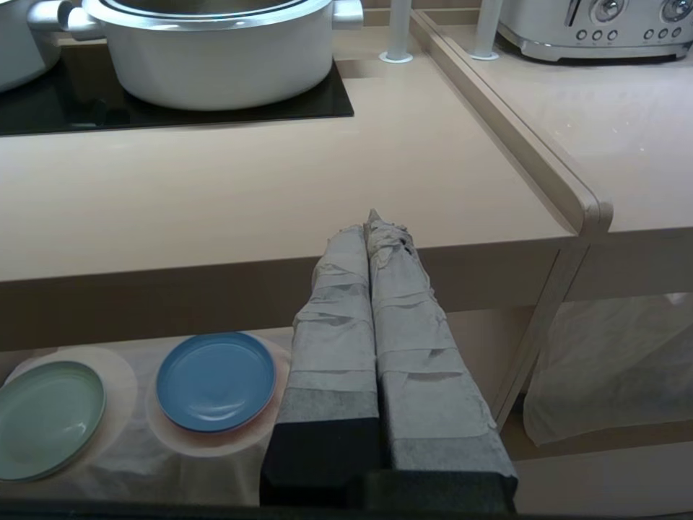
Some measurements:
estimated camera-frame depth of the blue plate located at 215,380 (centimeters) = 75.8
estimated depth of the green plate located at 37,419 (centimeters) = 69.6
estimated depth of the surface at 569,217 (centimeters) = 42.6
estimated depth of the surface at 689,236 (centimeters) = 44.0
